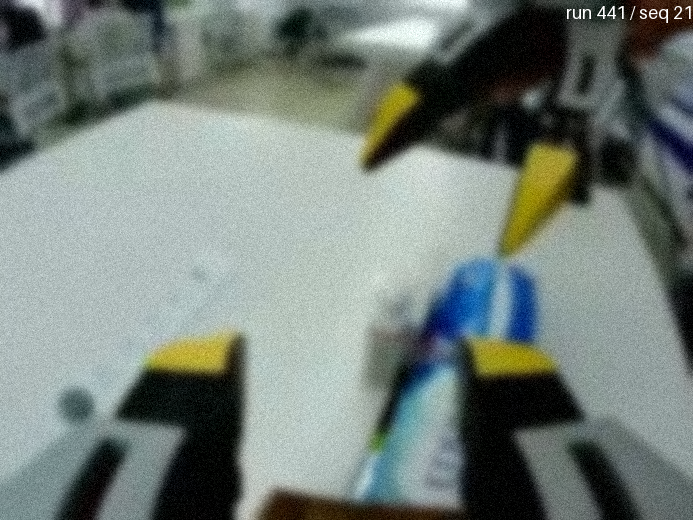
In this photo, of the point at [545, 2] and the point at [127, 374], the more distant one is the point at [127, 374].
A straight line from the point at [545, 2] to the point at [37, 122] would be 269.6 cm long.
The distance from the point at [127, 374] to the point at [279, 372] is 15.0 cm.
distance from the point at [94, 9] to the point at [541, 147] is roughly 302.2 cm
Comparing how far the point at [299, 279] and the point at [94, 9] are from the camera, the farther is the point at [94, 9].
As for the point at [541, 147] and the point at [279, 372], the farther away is the point at [279, 372].
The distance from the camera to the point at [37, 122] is 173.5 cm.
